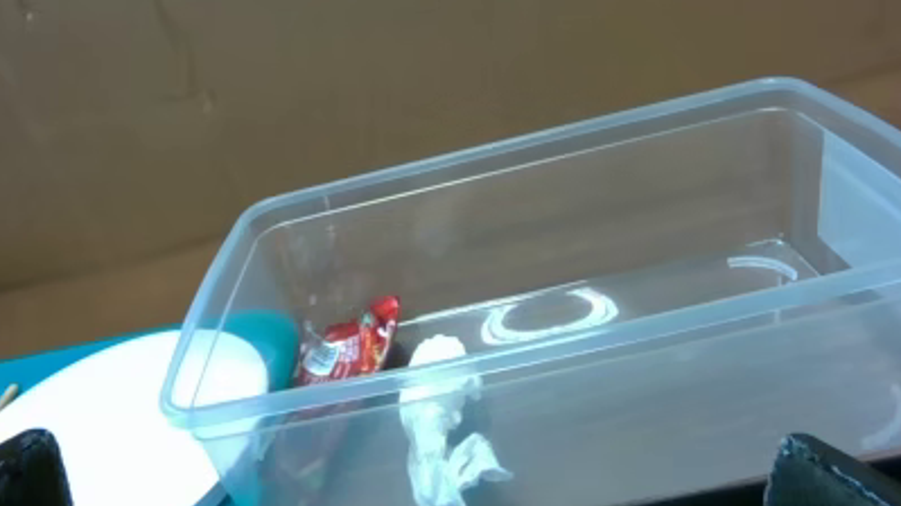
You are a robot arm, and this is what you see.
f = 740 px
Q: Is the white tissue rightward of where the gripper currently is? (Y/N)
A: Y
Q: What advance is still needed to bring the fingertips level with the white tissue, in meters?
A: 0.148 m
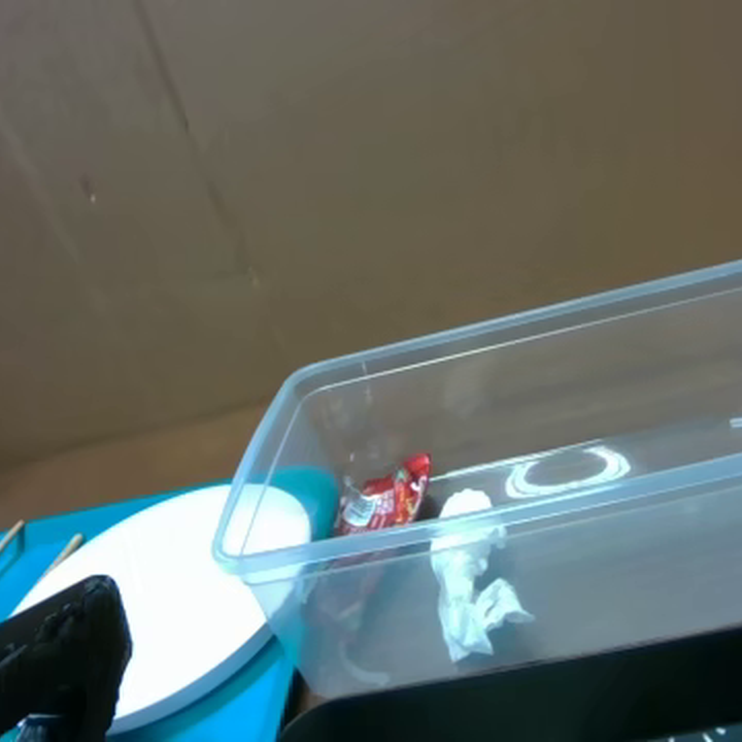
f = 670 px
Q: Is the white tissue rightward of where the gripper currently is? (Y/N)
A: Y
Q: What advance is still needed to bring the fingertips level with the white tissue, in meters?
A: 0.148 m
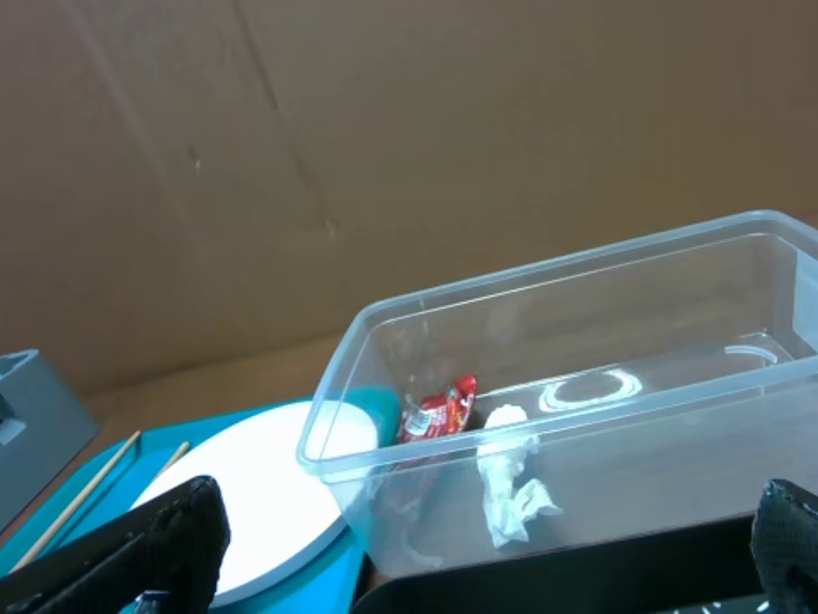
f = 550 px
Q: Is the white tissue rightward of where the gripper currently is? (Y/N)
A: Y
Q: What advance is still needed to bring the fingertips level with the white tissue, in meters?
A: 0.147 m
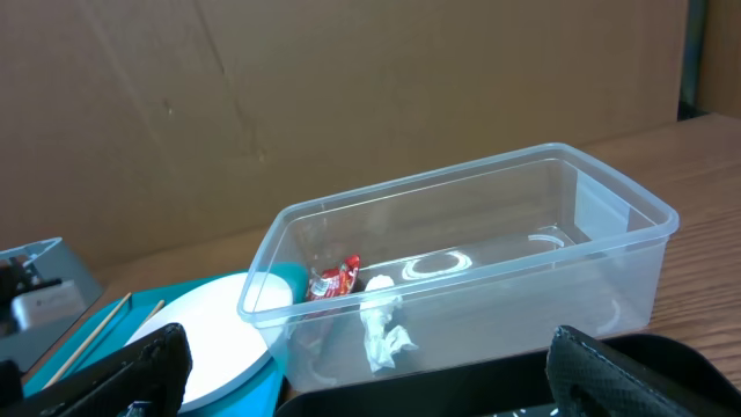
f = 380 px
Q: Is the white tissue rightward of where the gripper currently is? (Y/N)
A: Y
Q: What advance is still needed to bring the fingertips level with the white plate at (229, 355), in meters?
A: 0.202 m
